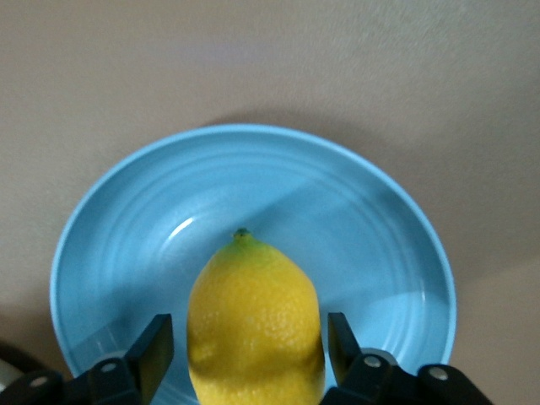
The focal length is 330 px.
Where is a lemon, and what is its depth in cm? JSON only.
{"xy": [254, 320], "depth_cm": 12.5}
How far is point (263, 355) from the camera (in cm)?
12.1
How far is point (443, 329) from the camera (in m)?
0.156
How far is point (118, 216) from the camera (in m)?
0.162
